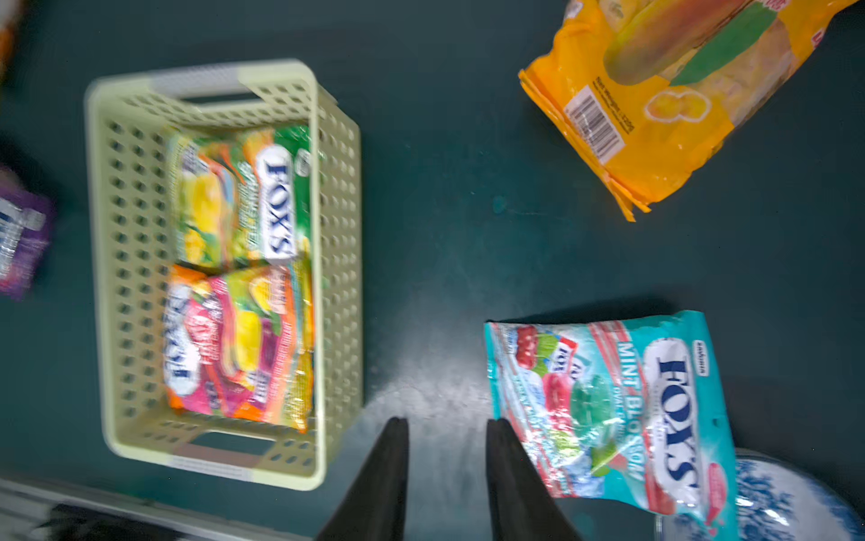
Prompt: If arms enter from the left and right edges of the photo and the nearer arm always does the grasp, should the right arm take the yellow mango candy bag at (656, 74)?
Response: Yes.

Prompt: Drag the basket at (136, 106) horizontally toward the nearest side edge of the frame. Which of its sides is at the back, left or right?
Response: Right.

